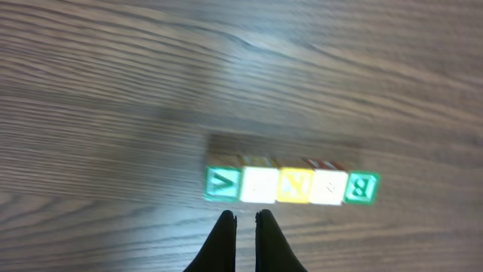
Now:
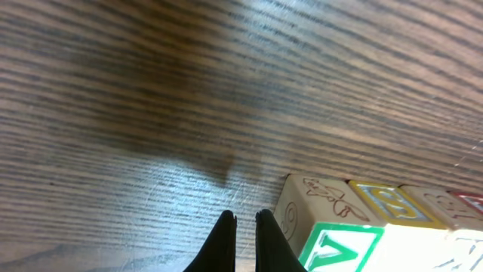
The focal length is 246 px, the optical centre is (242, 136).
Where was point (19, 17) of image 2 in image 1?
[86, 95]
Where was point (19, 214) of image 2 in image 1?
[79, 183]
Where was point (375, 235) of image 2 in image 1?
[238, 172]
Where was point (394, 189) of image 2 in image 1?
[267, 158]
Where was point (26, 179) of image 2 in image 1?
[83, 164]
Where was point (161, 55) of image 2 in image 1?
[139, 103]
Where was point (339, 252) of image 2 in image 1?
[224, 182]
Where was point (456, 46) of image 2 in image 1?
[273, 84]
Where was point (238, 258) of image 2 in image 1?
[191, 207]
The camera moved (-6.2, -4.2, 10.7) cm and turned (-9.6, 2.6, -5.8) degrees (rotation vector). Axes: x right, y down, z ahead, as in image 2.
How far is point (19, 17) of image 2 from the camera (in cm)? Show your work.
Match in image 1: (86, 95)
Lens distortion: small
Corrected for the turn = (86, 95) rotated by (9.6, -2.6, 5.8) degrees = (69, 31)
Disparity in x = 69 - 19 = 50 px
Pixels from centre = 69 - 242 = -173 px
Depth = (focal length × move right - pixels from centre × move ahead) / disparity = (246 × (-6.2) - (-173) × 10.7) / 50 = (-1525.2 - (-1851.1)) / 50 = 325.9 / 50 = 6.5 cm
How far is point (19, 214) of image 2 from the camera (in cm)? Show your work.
Match in image 1: (79, 183)
Lens distortion: small
Corrected for the turn = (79, 183) rotated by (9.6, -2.6, 5.8) degrees = (63, 125)
Disparity in y = 125 - 214 = -89 px
Pixels from centre = 125 - 136 = -11 px
Depth = (focal length × move down - pixels from centre × move ahead) / disparity = (246 × (-4.2) - (-11) × 10.7) / (-89) = (-1033.2 - (-117.7)) / (-89) = -915.5 / (-89) = 10.3 cm
